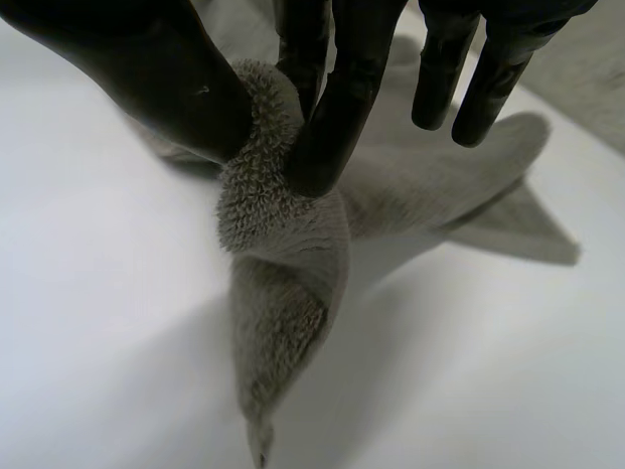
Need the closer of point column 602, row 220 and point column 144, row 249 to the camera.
Point column 144, row 249.
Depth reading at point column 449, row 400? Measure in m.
0.253 m.
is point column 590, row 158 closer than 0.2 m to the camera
No.
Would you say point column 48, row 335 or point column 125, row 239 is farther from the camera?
Point column 125, row 239.
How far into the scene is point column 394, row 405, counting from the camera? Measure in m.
0.244 m.
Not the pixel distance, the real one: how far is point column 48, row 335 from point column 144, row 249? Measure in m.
0.079 m.
